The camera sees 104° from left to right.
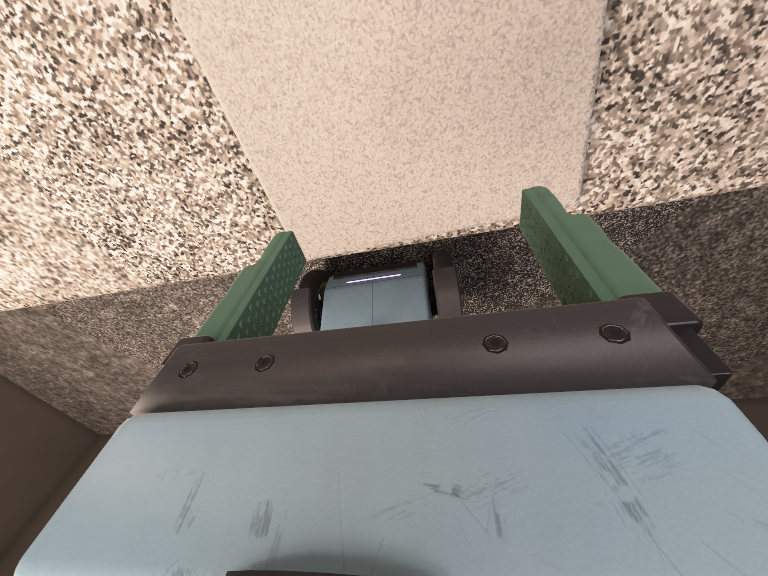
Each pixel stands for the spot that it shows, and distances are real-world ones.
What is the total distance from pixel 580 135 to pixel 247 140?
0.249 metres

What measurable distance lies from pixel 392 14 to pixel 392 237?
15.3cm

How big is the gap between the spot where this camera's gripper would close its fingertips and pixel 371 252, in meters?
1.007

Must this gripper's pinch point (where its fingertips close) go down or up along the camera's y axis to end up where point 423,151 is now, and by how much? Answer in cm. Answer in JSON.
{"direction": "up", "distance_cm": 7.5}

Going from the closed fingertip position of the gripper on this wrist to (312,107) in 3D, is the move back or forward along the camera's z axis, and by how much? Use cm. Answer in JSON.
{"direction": "forward", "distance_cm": 6.6}

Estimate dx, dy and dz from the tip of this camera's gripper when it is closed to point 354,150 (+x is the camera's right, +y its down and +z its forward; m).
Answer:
(-0.032, -0.077, 0.083)

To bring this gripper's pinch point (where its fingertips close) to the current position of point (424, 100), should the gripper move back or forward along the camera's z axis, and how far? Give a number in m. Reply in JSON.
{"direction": "forward", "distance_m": 0.060}

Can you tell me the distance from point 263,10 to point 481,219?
0.688ft

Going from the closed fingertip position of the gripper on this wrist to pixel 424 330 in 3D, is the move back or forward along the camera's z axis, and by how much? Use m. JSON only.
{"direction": "back", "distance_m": 0.084}

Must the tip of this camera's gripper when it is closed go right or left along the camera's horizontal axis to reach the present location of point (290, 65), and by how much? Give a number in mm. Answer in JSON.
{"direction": "left", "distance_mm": 72}

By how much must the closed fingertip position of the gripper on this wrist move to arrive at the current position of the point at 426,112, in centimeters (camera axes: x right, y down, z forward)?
(2.1, -9.6, 6.4)

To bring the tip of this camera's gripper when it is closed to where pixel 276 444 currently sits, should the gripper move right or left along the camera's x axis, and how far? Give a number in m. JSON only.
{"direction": "left", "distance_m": 0.028}

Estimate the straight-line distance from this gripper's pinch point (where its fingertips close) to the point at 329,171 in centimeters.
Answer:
12.7

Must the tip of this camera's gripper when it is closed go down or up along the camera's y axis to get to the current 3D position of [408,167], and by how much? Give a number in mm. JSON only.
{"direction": "up", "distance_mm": 66}

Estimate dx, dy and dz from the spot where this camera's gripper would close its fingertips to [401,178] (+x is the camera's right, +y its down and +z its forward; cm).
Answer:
(0.5, -6.0, 9.4)

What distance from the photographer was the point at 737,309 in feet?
3.979

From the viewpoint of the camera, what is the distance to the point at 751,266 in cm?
108.8

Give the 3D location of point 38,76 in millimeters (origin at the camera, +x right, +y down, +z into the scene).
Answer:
(-260, -159, 225)

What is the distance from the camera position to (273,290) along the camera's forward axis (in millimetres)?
129

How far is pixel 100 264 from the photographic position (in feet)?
1.100
